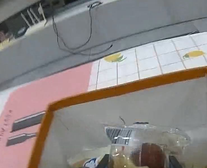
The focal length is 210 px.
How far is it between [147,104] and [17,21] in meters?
1.804

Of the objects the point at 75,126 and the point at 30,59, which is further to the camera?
the point at 30,59

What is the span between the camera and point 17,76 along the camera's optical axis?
179.1 centimetres

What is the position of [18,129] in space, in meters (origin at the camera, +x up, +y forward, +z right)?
(-0.101, 0.467, -0.204)

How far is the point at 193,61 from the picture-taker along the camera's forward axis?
16.19 inches

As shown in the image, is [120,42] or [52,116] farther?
[120,42]

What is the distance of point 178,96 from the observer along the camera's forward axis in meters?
0.251

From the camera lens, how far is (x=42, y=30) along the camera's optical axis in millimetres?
1530

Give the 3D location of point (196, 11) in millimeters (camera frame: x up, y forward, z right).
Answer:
(545, 1368, 642)

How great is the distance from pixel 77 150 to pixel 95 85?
0.193 m

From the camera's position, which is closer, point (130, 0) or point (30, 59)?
point (130, 0)

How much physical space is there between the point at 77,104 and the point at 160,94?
0.107m

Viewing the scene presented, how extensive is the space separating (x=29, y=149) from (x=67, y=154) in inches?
6.18

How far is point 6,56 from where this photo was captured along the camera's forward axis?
1667mm

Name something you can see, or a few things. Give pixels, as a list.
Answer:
- clear plastic pastry packet [141,160]

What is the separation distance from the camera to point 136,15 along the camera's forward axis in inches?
56.53

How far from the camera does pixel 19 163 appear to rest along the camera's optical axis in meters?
0.380

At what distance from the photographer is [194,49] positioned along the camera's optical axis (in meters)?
0.443
